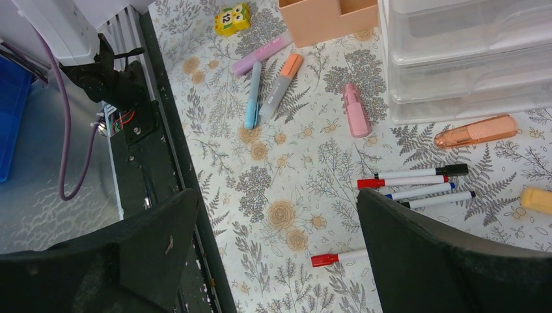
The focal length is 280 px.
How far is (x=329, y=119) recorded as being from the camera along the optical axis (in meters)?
0.418

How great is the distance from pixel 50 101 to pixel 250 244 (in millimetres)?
663

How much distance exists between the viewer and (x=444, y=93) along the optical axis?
304mm

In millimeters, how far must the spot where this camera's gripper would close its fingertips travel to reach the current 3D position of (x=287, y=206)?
254

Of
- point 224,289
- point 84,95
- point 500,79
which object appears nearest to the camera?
point 500,79

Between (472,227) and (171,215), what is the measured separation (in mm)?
335

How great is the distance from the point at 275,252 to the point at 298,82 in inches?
10.42

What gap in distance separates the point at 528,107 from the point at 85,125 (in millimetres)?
777

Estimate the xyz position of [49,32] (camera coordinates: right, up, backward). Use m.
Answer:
(-0.324, 0.179, -0.393)

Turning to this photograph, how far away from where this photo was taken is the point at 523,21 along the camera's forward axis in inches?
8.31

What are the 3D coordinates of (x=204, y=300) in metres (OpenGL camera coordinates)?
(-0.106, -0.199, -0.397)

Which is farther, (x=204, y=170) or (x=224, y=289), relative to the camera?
(x=204, y=170)

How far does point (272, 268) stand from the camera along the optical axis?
379 millimetres

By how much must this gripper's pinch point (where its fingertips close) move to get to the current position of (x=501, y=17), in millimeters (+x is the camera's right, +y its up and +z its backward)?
(168, 125, -59)

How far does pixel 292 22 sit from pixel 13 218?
703 millimetres

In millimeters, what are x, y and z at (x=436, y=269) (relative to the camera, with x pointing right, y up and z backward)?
(42, -29, -75)

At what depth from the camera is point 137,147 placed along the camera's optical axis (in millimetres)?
535

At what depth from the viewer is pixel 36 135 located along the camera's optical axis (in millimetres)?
671

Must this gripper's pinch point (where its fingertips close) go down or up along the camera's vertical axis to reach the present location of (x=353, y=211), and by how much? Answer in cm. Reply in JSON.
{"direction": "down", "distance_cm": 4.9}

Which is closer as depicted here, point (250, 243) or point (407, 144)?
point (407, 144)

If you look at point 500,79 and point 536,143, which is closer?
point 500,79

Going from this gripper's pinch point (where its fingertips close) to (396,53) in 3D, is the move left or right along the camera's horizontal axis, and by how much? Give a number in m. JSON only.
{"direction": "right", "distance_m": 0.110}

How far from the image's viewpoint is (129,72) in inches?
23.68

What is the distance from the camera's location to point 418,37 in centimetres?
23.7

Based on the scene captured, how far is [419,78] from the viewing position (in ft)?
0.932

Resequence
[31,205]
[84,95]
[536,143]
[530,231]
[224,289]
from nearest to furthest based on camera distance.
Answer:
[530,231], [536,143], [224,289], [31,205], [84,95]

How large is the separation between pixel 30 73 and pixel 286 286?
883mm
